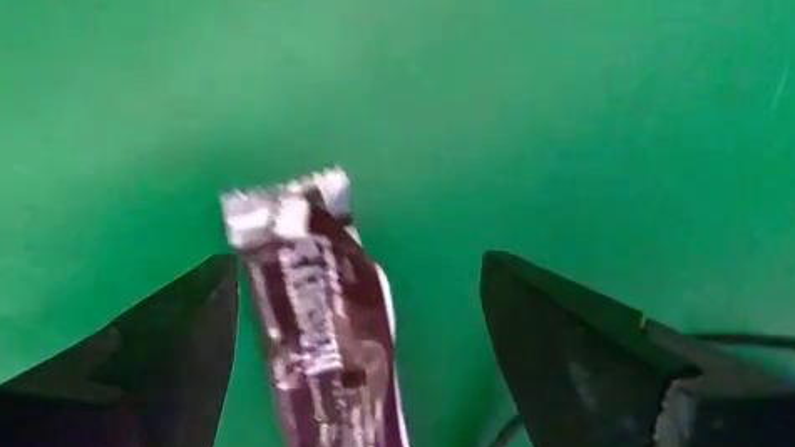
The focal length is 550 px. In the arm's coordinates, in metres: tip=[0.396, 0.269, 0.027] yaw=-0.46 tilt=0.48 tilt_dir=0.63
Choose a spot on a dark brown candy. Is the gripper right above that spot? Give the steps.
Dark brown candy: pixel (322, 318)
Going straight down, the gripper lands at: (343, 268)
Offset right in the image ~ -0.005 m
Offset up in the image ~ -0.012 m
Image right, in the arm's axes = (cos(yaw), sin(yaw)) = (cos(-0.46), sin(-0.46)) = (0.896, -0.444)
Image up, in the arm's axes = (-sin(yaw), cos(yaw)) = (0.444, 0.896)
Move = offset right * image right + offset up * image up = -0.005 * (0.896, -0.444) + (-0.012) * (0.444, 0.896) = (-0.010, -0.009) m
New position = tip + move = (0.396, 0.269) + (-0.010, -0.009) = (0.386, 0.260) m
Distance to move = sqrt((-0.010)**2 + (-0.009)**2) = 0.013 m
Lined up (within 0.02 m)? 0.013 < 0.02, so yes
